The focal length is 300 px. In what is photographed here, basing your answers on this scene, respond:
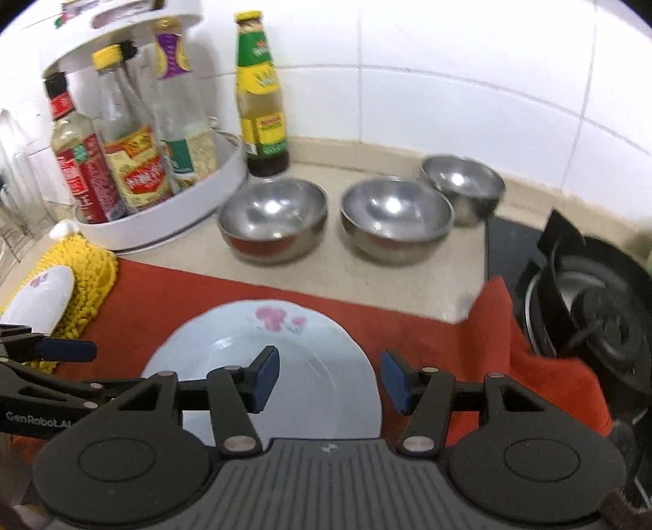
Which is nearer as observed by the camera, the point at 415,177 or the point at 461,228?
the point at 461,228

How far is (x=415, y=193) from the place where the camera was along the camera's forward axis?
0.32 m

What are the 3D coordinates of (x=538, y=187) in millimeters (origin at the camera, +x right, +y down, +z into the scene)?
(309, -143, 357)

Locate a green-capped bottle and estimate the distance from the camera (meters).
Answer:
[261,98], 0.359 meters

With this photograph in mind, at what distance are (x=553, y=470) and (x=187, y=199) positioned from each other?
0.39 metres

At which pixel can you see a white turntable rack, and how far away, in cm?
(171, 220), 33.0 cm

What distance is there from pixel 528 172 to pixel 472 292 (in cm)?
24.3

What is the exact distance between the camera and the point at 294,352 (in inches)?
8.86

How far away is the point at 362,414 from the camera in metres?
0.17

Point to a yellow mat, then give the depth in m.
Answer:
(86, 269), 0.298 m

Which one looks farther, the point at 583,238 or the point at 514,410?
the point at 583,238

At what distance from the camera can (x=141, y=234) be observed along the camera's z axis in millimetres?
319

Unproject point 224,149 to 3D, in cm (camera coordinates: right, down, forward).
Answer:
(-16.2, -20.6, 41.8)

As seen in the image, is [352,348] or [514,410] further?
[352,348]

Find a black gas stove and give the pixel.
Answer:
(591, 310)

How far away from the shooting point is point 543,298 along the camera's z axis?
0.22m

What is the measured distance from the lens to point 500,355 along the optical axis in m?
0.18

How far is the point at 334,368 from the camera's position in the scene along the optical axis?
211 mm

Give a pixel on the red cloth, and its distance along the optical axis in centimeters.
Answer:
(428, 338), 23.8 centimeters

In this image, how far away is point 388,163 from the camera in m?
0.43

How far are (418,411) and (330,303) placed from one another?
0.20 metres

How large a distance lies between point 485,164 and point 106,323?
53.2cm
